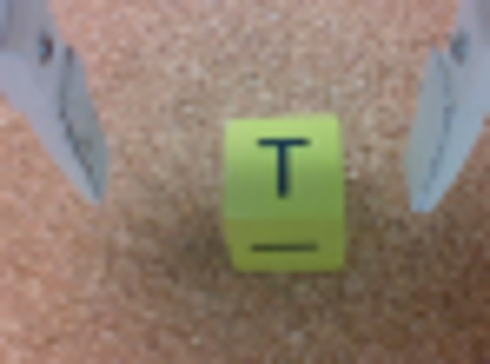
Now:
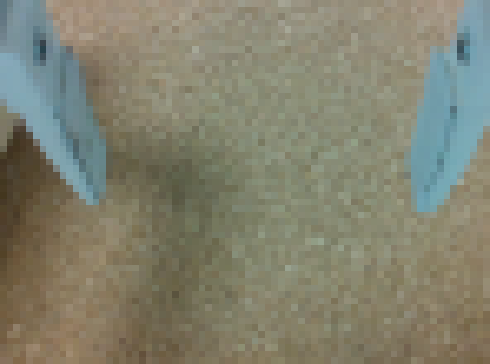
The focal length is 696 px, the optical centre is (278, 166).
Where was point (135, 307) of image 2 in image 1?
out of view
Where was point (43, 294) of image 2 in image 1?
out of view
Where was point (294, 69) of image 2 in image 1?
out of view
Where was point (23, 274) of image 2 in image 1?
out of view
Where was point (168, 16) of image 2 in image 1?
out of view
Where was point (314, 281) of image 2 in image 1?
out of view
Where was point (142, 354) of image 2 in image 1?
out of view
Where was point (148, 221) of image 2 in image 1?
out of view
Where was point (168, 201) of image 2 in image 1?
out of view
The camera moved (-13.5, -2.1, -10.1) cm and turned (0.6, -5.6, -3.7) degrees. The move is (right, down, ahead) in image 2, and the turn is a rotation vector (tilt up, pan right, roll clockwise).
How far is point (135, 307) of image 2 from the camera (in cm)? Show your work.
In image 1: out of view, so can't triangulate
Depth by eye ≈ 33.4 cm
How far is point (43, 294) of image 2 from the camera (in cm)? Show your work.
In image 1: out of view, so can't triangulate
Depth by eye ≈ 34.3 cm
